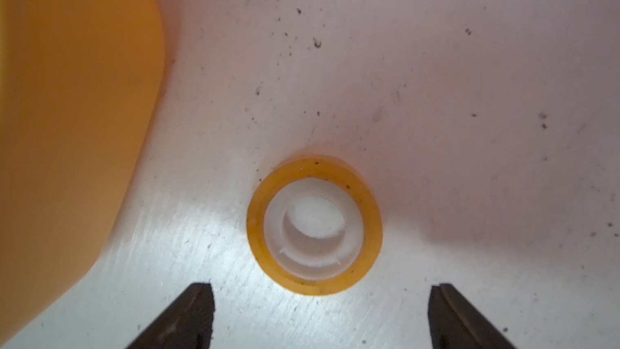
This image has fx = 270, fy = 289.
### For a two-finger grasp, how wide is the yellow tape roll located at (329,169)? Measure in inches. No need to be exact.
Roughly 2 in

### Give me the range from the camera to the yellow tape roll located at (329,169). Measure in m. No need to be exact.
Roughly 0.11 m

